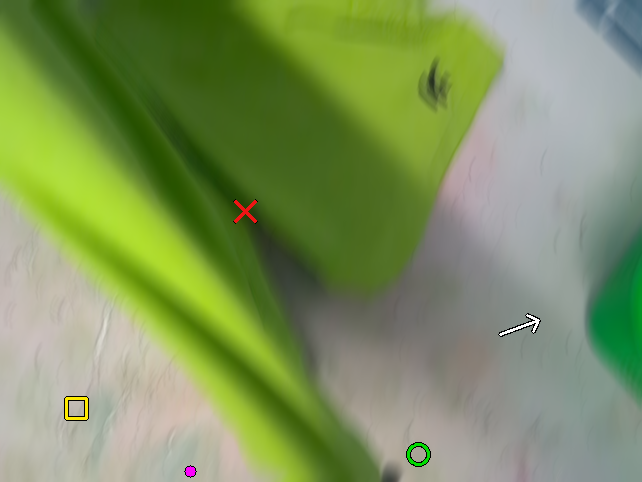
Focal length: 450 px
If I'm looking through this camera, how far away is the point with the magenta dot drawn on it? 316 mm
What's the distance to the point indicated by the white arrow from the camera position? 397 mm
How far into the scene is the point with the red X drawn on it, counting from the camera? 361 mm
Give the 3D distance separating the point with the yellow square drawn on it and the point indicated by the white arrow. 371 mm
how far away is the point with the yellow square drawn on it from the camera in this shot 312 mm
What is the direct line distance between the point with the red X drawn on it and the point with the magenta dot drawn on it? 176 mm
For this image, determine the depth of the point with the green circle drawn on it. 349 mm
